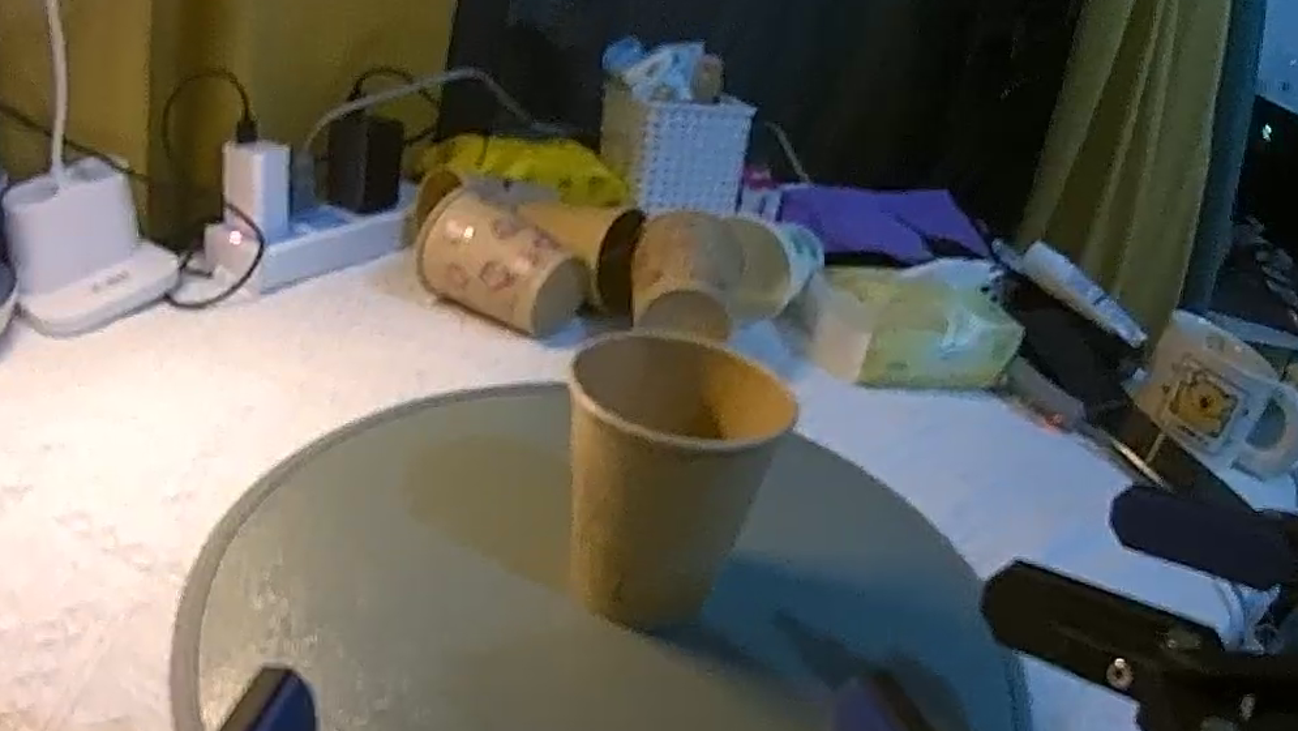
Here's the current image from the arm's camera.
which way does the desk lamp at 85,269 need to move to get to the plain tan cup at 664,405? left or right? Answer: right
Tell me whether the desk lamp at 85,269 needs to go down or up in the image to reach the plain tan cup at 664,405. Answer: down
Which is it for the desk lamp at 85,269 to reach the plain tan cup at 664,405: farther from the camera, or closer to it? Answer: closer
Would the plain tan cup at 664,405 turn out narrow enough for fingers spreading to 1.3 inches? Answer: no
